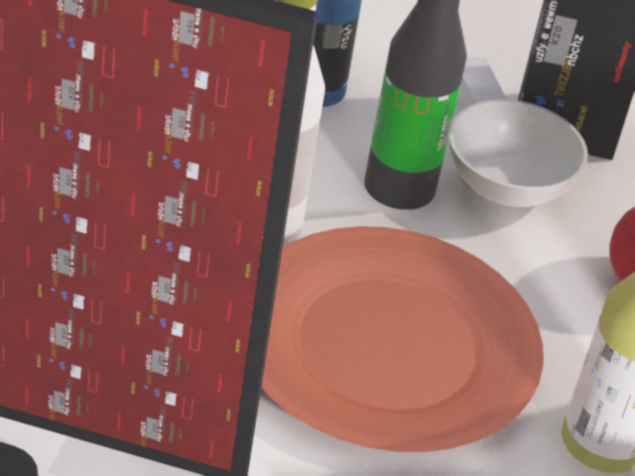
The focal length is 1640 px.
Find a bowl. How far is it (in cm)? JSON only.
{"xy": [516, 152], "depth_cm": 138.9}
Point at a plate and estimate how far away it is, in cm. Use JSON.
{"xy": [398, 340], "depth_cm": 121.4}
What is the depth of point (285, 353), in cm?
118.3
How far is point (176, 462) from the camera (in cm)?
91.8
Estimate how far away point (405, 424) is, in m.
1.145
